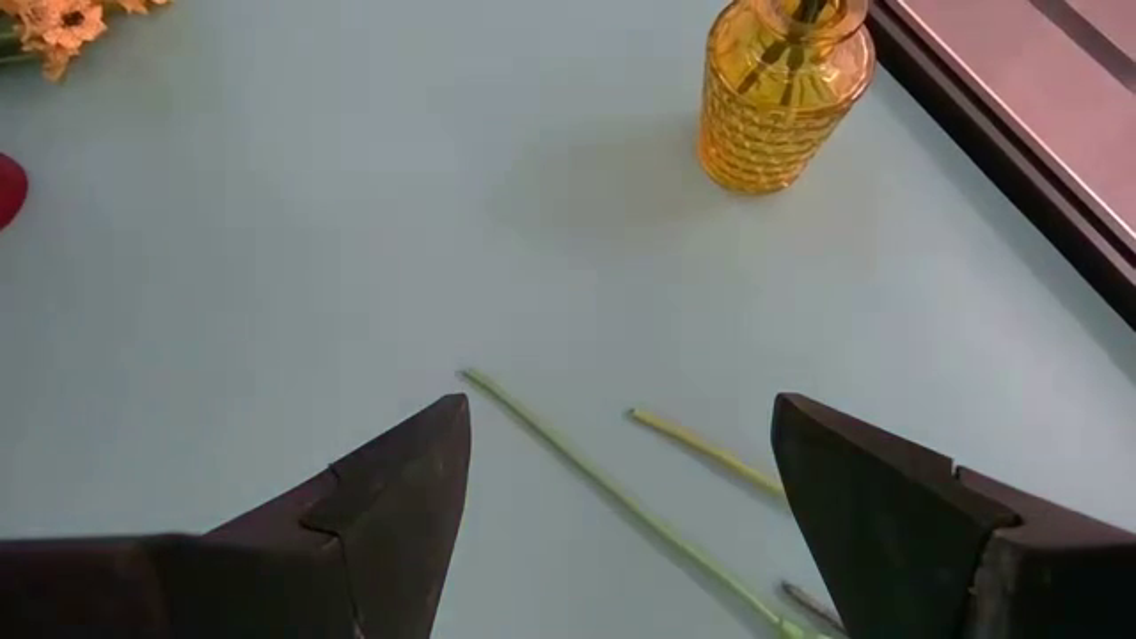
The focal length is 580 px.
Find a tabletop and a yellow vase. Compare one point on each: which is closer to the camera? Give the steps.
Tabletop: pixel (322, 267), depth: about 30.4 cm
Yellow vase: pixel (781, 96), depth: about 24.1 cm
Comparison: 24.1 < 30.4
Closer to the camera: yellow vase
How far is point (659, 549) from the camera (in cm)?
25.5
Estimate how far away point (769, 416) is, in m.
0.273
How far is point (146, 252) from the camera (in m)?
0.312
